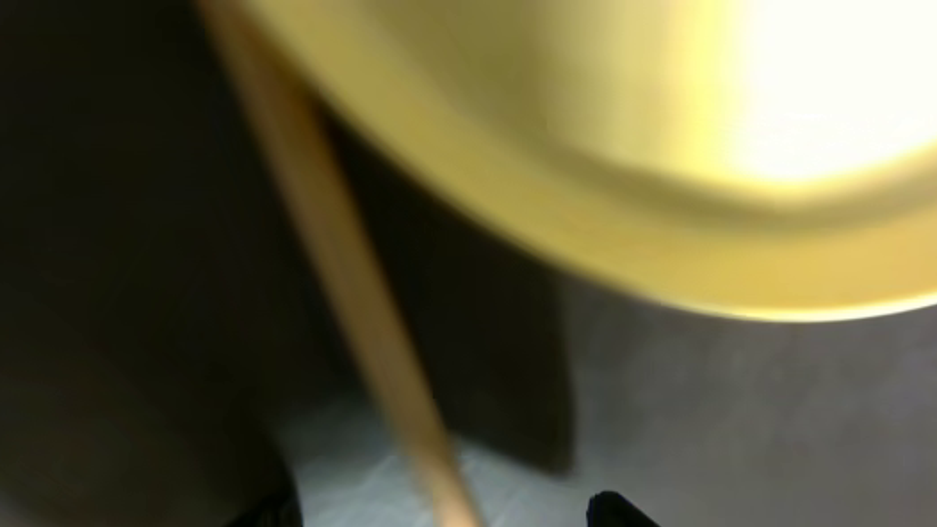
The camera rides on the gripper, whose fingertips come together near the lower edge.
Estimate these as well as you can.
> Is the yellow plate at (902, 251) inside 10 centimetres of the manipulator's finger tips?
yes
